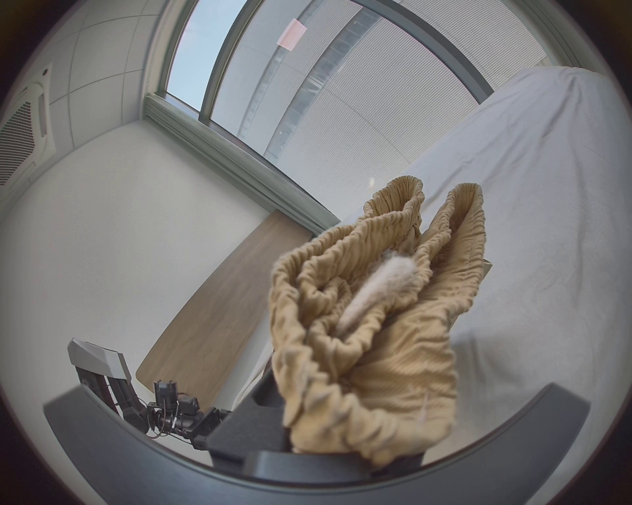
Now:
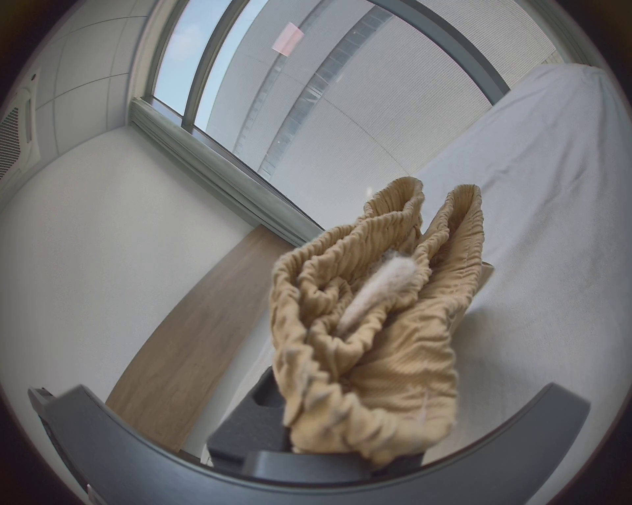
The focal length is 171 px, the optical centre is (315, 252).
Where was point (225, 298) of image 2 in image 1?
[251, 271]
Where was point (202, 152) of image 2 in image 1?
[222, 145]
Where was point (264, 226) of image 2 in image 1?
[280, 211]
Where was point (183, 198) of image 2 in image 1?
[205, 186]
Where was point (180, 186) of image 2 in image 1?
[201, 176]
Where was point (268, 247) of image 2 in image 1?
[284, 229]
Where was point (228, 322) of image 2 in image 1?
[254, 291]
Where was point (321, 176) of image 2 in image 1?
[331, 166]
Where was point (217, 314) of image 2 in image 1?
[245, 284]
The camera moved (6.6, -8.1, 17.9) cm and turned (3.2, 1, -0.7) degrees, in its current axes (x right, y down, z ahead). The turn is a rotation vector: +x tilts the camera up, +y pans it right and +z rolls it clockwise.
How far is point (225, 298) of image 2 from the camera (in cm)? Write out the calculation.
Match in image 1: (251, 271)
Lens distortion: too large to triangulate
Depth ≈ 86.7 cm
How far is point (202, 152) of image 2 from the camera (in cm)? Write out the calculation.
Match in image 1: (222, 145)
Lens distortion: too large to triangulate
Depth ≈ 99.8 cm
